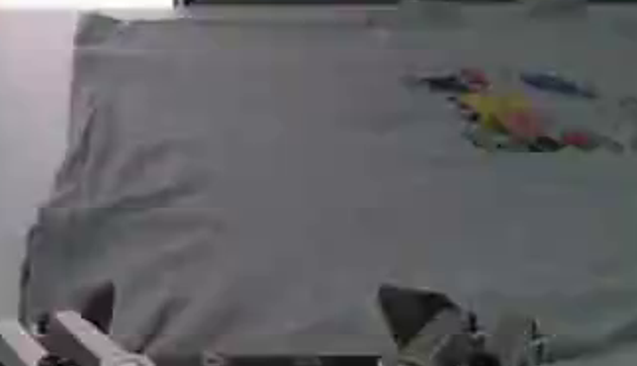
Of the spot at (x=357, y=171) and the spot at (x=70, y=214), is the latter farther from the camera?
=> No.
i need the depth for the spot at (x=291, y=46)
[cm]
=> 57.0
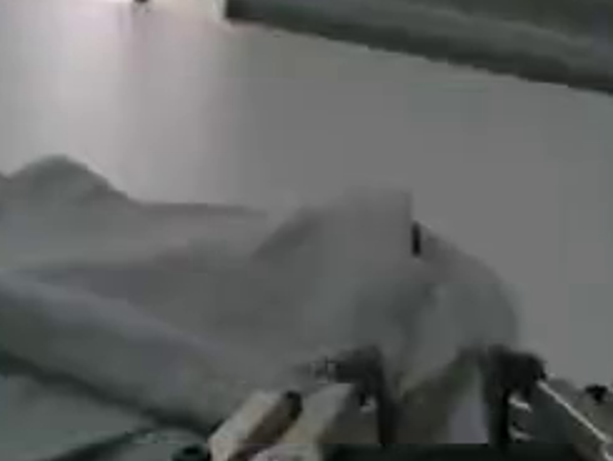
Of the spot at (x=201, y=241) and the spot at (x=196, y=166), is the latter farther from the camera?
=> Yes.
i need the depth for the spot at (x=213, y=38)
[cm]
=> 60.0
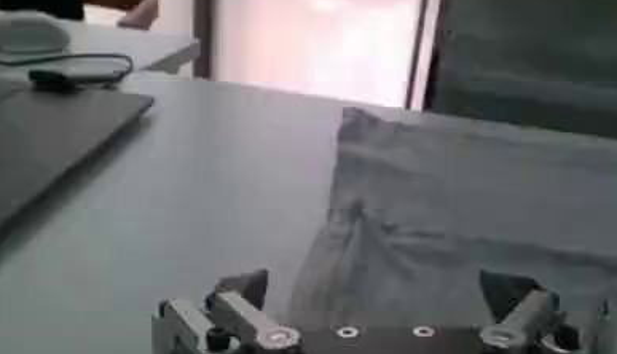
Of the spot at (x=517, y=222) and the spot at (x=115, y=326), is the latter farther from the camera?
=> No.
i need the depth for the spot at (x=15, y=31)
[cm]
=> 61.5
